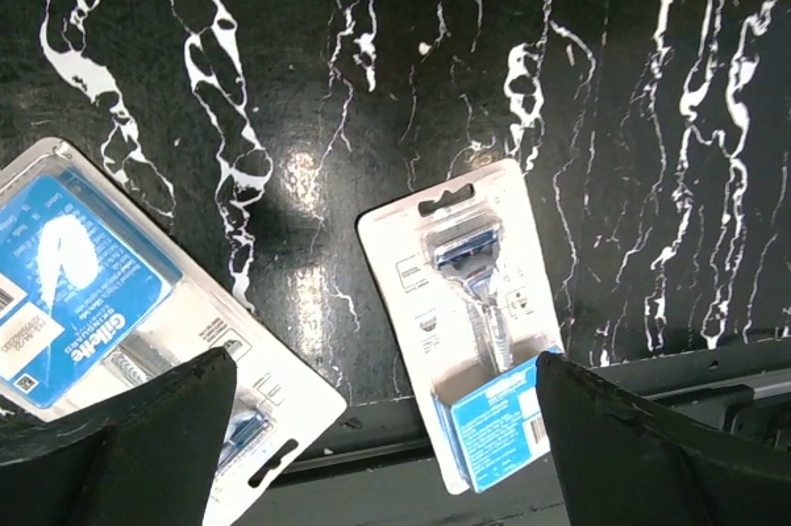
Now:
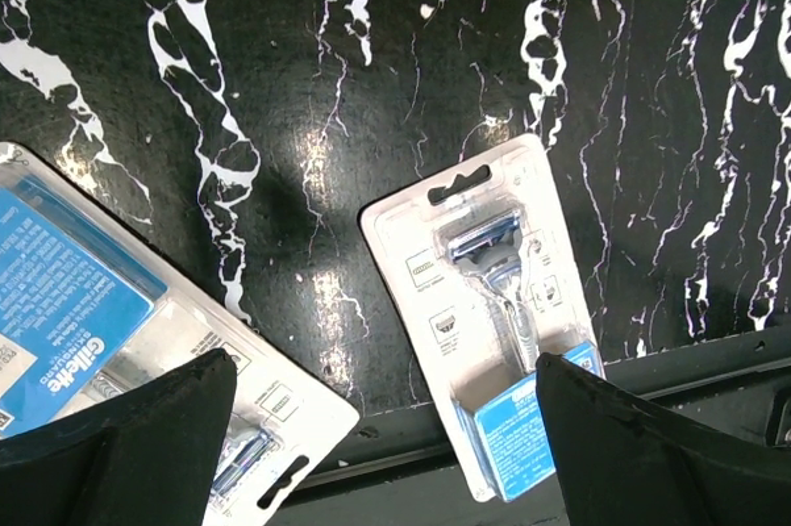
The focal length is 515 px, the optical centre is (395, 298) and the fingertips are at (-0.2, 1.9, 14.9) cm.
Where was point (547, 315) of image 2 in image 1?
[520, 322]
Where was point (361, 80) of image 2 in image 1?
[365, 103]
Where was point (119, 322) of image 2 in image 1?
[140, 301]
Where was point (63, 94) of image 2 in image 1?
[107, 99]
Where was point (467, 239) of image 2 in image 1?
[452, 248]
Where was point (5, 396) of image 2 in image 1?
[33, 362]
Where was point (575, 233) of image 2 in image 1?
[547, 249]
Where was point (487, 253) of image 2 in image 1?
[468, 261]
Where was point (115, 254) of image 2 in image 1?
[140, 241]
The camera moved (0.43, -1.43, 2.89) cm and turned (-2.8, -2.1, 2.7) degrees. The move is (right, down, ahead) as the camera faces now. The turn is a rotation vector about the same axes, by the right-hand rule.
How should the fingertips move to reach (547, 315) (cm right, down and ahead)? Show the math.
In image 1: (520, 322)
Lens distortion: small
Without the rotation = (520, 322) rotated by (2.8, 2.1, -2.7) degrees = (540, 291)
Parallax in y = 291 - 315 = -24 px
Pixels from centre = 291 - 298 = -7 px
Depth = (focal length × move down - pixels from centre × move ahead) / parallax = (515 × (-1.43) - (-7) × 2.89) / (-24) = (-736.45 - (-20.23)) / (-24) = -716.22 / (-24) = 29.8 cm
Right of the camera = (x - centre x) × depth / focal length = (547 - 395) × 29.8 / 515 = 8.8 cm
Down from the camera = (y - centre y) × depth / focal length = (315 - 298) × 29.8 / 515 = 1.0 cm
Offset = (right, down, depth) - fingertips = (8.8, 1.0, 29.8) - (-0.2, 1.9, 14.9) = (9.0, -0.9, 14.9) cm
Between the fingers? no
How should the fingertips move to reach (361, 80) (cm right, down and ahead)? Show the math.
In image 1: (365, 103)
Lens distortion: small
Without the rotation = (365, 103) rotated by (2.8, 2.1, -2.7) degrees = (374, 75)
Parallax in x = 374 - 361 = 13 px
Pixels from centre = 374 - 395 = -21 px
Depth = (focal length × move right - pixels from centre × move ahead) / parallax = (515 × 0.43 - (-21) × 2.89) / 13 = (221.45 - (-60.69)) / 13 = 282.14 / 13 = 21.7 cm
Right of the camera = (x - centre x) × depth / focal length = (361 - 395) × 21.7 / 515 = -1.4 cm
Down from the camera = (y - centre y) × depth / focal length = (80 - 298) × 21.7 / 515 = -9.2 cm
Offset = (right, down, depth) - fingertips = (-1.4, -9.2, 21.7) - (-0.2, 1.9, 14.9) = (-1.2, -11.1, 6.8) cm
Between the fingers? no
